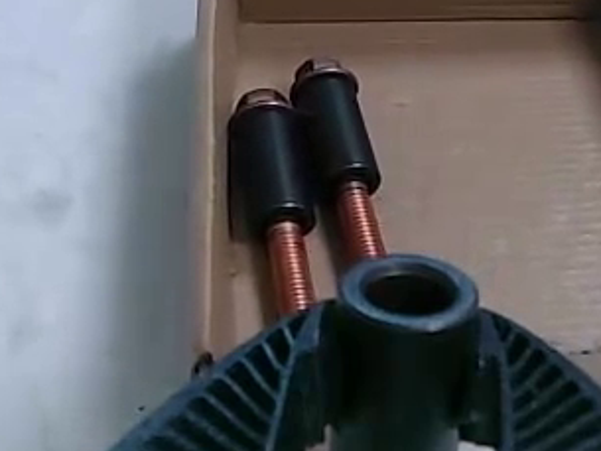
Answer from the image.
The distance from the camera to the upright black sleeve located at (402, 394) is 12.6 cm.
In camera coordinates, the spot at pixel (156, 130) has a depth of 27.6 cm.
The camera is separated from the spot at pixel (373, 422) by 12.9 cm.
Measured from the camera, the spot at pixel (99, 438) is 22.2 cm away.
